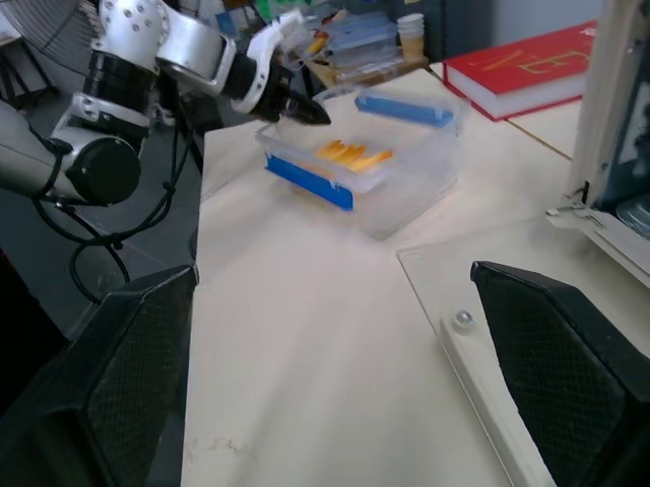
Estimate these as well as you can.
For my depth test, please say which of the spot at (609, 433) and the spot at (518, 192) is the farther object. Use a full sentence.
Out of the spot at (609, 433) and the spot at (518, 192), the one further from the camera is the spot at (518, 192).

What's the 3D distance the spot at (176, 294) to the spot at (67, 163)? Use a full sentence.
The spot at (176, 294) and the spot at (67, 163) are 31.6cm apart.

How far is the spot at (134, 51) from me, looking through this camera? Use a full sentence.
The depth of the spot at (134, 51) is 35.1cm.

